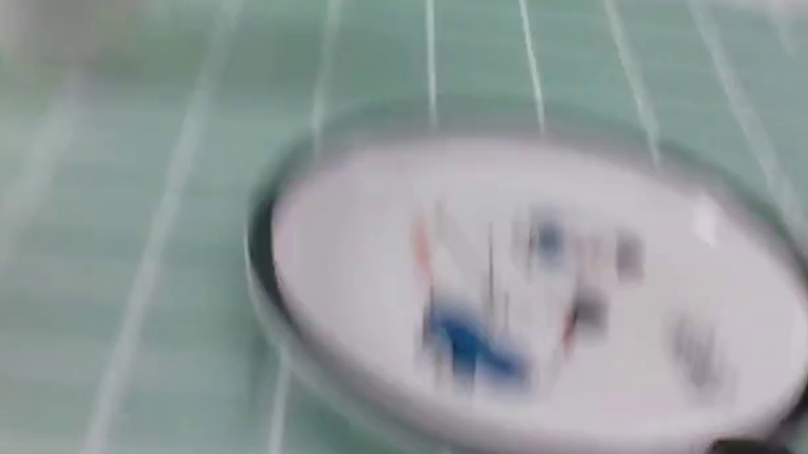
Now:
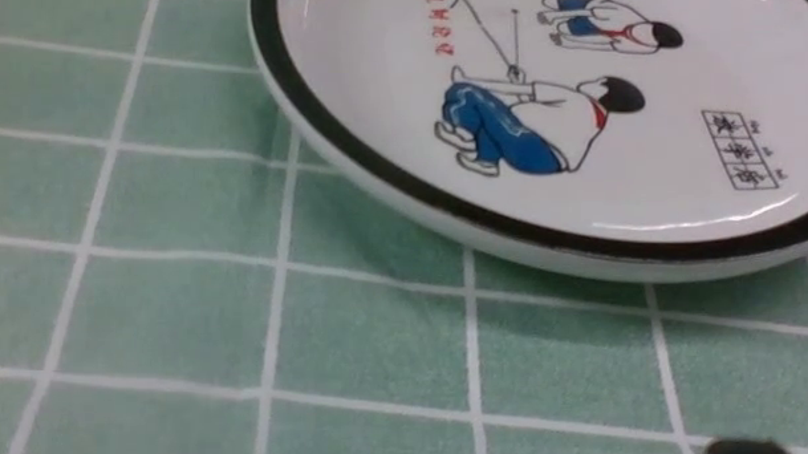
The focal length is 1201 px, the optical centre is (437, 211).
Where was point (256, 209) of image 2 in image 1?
[247, 429]
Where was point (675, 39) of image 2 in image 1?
[637, 271]
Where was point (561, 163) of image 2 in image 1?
[530, 381]
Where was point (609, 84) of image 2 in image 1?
[575, 308]
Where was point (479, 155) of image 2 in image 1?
[454, 373]
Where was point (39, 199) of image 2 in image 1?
[47, 419]
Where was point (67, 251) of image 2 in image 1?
out of view
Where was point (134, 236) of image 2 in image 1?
[134, 453]
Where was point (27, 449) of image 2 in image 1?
out of view
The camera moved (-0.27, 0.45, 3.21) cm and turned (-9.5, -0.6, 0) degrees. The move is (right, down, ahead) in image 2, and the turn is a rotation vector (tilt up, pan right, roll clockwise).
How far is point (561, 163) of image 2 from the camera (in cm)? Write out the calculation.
In image 1: (530, 381)
Lens distortion: small
Without the rotation = (530, 381) rotated by (9.5, 0.6, 0) degrees = (542, 181)
Shift in x = 542 − 561 = -19 px
Pixels from centre = 542 − 437 = 105 px
Depth = (focal length × move right − pixels from centre × move ahead) / shift = (1201 × (-0.27) − 105 × 3.21) / (-19) = (-324.27 − 337.05) / (-19) = -661.32 / (-19) = 34.8 cm
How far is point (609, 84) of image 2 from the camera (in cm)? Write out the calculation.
In image 1: (575, 308)
Lens distortion: small
Without the rotation = (575, 308) rotated by (9.5, 0.6, 0) degrees = (588, 108)
Shift in y = 108 − 84 = 24 px
Pixels from centre = 108 − 211 = -103 px
Depth = (focal length × move down − pixels from centre × move ahead) / shift = (1201 × 0.45 − (-103) × 3.21) / 24 = (540.45 − (-330.63)) / 24 = 871.08 / 24 = 36.3 cm
